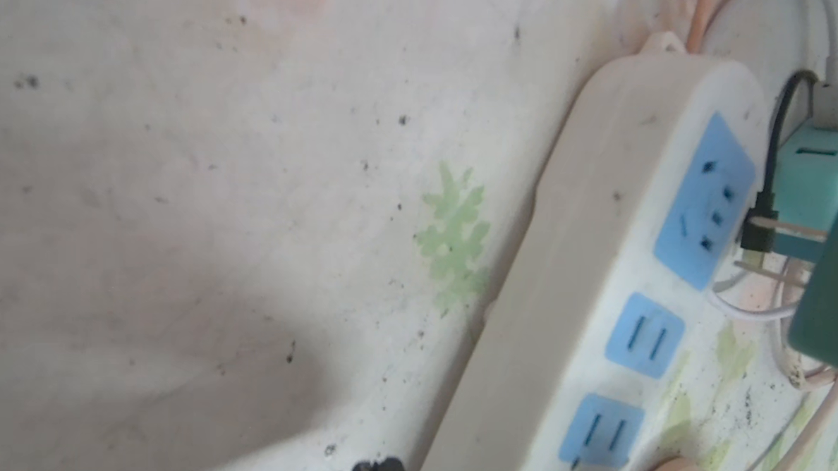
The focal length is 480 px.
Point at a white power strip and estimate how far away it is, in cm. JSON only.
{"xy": [652, 175], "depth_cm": 10.2}
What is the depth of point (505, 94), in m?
0.111
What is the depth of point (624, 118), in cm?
11.0
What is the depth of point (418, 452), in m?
0.125
